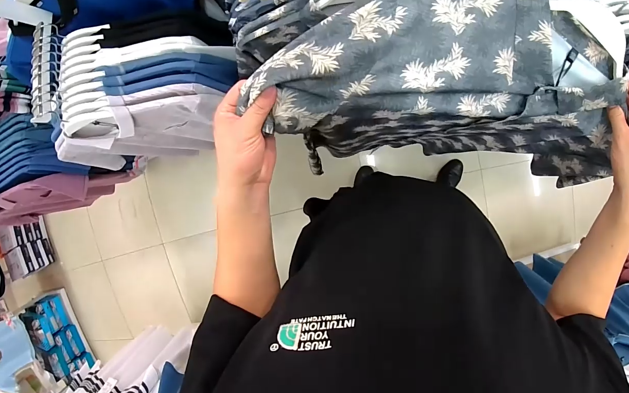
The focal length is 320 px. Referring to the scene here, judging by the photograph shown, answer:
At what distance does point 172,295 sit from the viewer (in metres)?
1.817

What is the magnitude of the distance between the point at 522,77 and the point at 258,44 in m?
0.408

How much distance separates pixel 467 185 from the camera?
1452 mm

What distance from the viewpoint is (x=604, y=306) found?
28.1 centimetres

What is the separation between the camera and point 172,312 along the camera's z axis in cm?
183.6

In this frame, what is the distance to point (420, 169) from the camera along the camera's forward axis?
1579 millimetres

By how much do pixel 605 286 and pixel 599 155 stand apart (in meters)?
0.193

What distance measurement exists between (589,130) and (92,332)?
277.6 cm

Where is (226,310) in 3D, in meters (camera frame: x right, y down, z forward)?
(-0.120, 0.148, 0.390)

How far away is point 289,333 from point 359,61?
10.28 inches

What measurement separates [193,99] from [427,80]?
16.46 inches

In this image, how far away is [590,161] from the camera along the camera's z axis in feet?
1.157

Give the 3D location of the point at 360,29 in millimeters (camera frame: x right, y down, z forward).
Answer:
(41, -164, 276)

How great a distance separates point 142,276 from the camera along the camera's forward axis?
1898 mm

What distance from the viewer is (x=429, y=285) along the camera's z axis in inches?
9.85

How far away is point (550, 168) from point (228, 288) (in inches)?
23.52

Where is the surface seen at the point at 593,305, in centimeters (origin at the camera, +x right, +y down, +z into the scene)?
(37.4, 13.7, 28.2)

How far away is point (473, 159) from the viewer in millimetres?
1439
